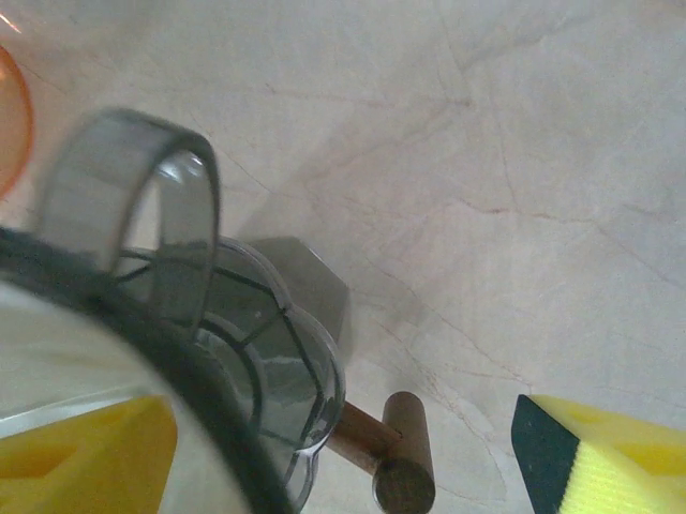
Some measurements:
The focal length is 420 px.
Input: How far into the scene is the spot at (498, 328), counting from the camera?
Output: About 21.1 cm.
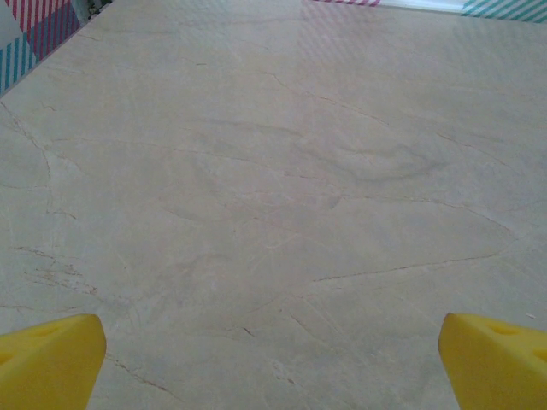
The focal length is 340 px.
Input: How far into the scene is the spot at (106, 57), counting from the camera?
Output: About 29.2 cm.
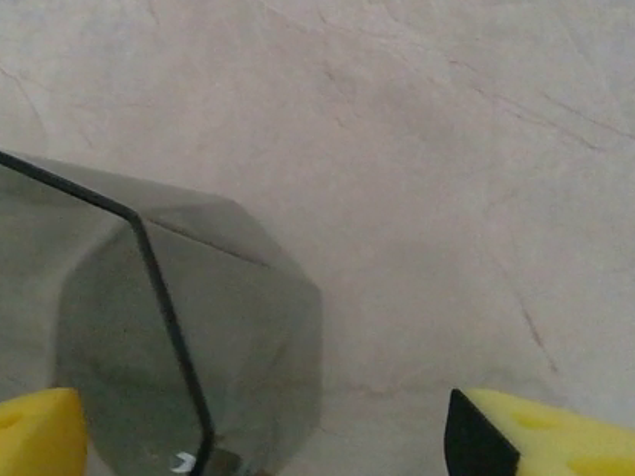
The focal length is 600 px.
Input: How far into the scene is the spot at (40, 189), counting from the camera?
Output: About 19.2 cm.
